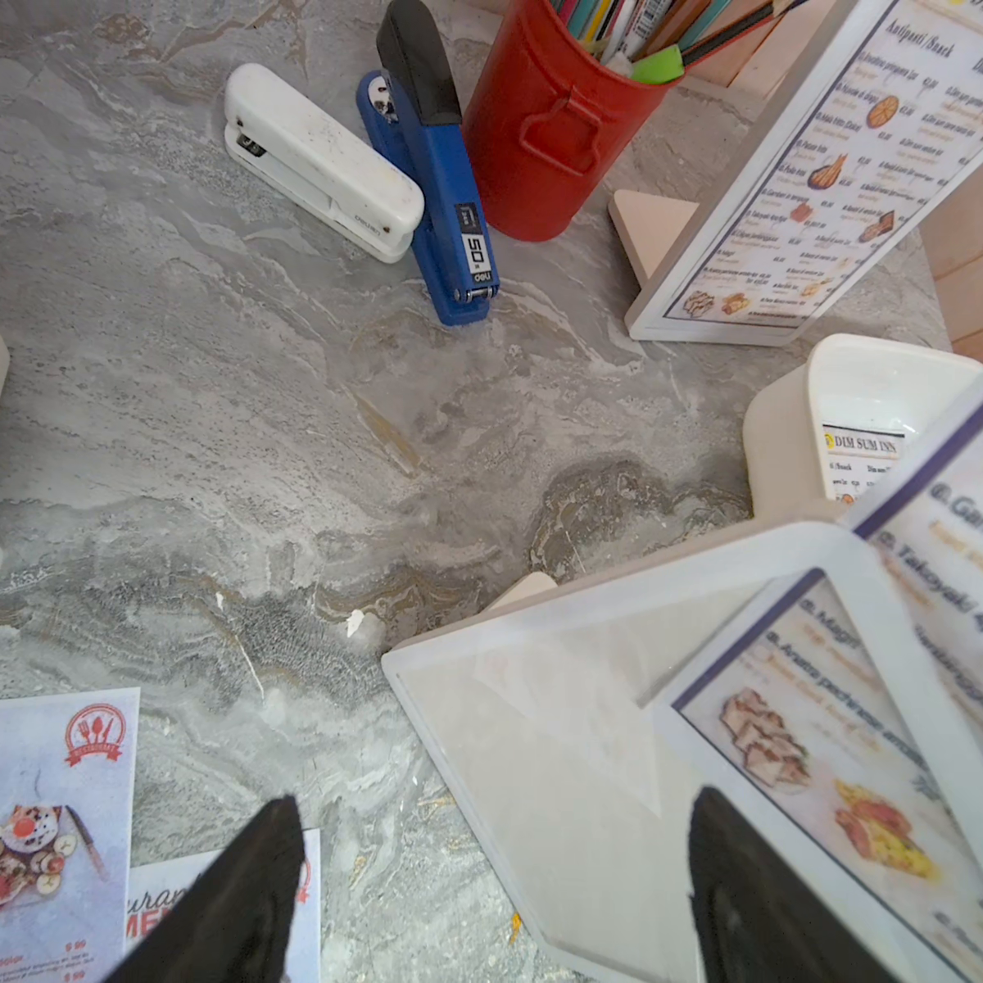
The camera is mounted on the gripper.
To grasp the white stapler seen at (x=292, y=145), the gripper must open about 44 mm.
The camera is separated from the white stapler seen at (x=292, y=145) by 268 mm.
